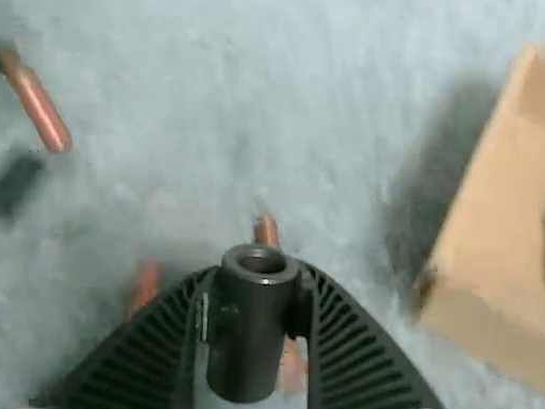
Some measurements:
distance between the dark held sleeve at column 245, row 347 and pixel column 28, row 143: 7.6 in
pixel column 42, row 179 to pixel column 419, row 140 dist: 7.7 in
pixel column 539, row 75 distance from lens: 9.9 in
